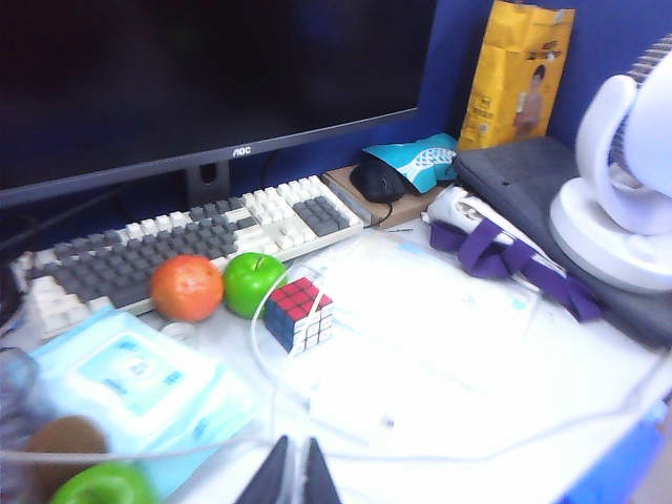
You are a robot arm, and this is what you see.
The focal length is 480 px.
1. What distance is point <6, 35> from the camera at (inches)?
15.0 in.
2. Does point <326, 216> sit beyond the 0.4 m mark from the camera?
Yes.
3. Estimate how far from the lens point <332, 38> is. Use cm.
58.0 cm.
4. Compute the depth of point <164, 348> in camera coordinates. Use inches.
19.2 in.
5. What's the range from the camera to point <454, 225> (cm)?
74.3 cm.
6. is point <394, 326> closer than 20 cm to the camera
No.
